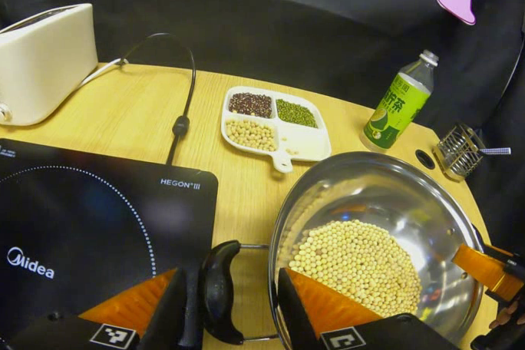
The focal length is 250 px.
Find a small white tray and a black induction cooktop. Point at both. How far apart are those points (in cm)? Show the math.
Small white tray: at (302, 140), depth ≈ 31.4 cm
Black induction cooktop: at (74, 222), depth ≈ 14.8 cm
Difference across the image ≈ 22.3 cm
Depth difference = 31.4 - 14.8 = 16.6 cm
Total distance = √(difference across the image² + depth difference²) = √(22.3² + 16.6²) = 27.8 cm
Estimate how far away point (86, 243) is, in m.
0.141
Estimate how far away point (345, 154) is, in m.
0.204
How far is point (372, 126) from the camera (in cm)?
33.5
